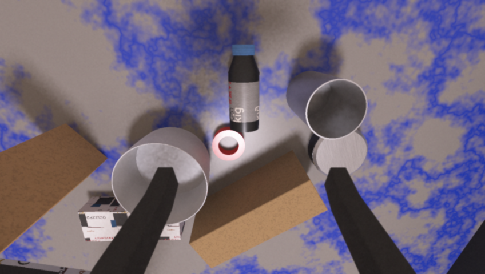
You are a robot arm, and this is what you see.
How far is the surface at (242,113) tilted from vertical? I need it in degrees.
80°
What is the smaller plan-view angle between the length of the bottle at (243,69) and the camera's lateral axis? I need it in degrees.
89°
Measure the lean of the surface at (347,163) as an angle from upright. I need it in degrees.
90°
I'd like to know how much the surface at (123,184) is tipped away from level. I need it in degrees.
88°
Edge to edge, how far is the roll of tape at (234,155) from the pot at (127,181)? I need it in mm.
12mm
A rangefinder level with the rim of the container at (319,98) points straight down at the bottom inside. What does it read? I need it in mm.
103mm
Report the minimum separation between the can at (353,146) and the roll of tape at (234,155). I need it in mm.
104mm
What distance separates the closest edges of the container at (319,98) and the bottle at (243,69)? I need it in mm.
43mm
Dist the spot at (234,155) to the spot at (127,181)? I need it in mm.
165mm
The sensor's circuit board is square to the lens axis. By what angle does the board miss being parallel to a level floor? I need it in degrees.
20°
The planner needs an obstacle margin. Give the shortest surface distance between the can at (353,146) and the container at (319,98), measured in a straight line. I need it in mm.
22mm
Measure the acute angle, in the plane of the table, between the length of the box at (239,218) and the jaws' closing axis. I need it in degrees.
31°
